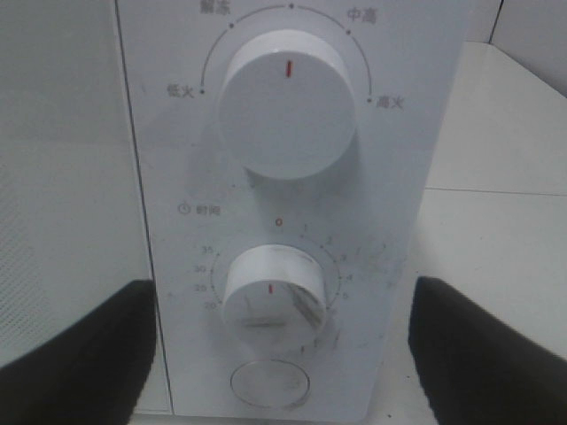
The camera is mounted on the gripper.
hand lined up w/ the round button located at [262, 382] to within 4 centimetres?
Nope
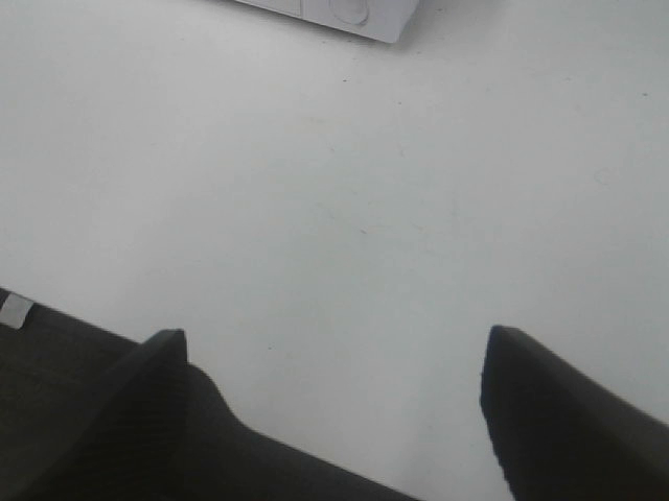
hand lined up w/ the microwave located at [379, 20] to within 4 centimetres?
Nope
